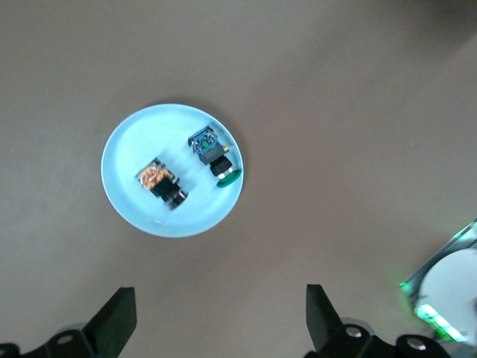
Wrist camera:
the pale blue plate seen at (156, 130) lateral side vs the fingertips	left
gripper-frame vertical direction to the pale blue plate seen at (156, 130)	up
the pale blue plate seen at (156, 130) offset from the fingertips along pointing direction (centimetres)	22.2
